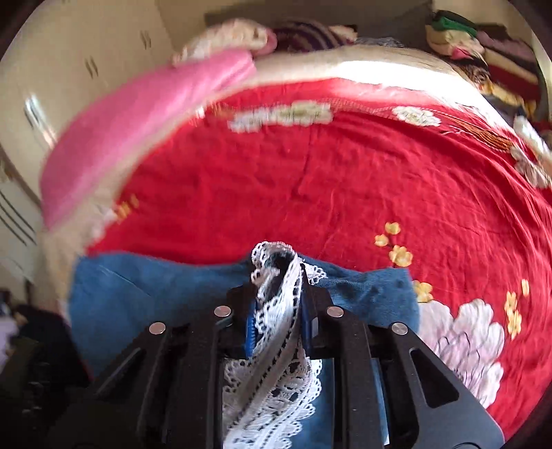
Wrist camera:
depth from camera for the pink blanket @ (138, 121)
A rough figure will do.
~52 cm.
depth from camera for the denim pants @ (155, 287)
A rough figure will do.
~18 cm.
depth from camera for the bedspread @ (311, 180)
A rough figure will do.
~24 cm.
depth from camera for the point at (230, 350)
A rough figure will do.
~7 cm.
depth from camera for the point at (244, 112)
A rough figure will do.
~42 cm.
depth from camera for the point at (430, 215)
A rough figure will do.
~18 cm.
